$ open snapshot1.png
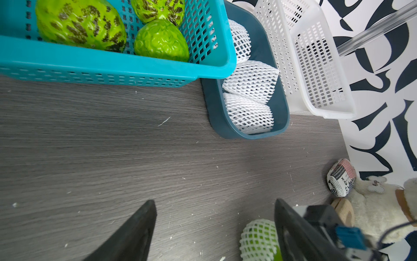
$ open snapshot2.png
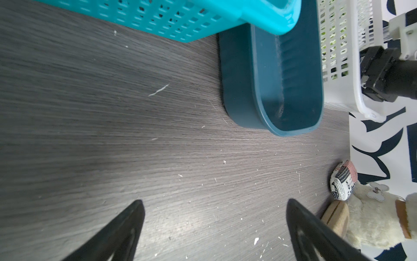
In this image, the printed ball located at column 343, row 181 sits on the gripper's right.
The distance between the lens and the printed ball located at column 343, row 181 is 14.8 inches.
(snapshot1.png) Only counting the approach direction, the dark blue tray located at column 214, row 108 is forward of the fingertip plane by 6.2 inches.
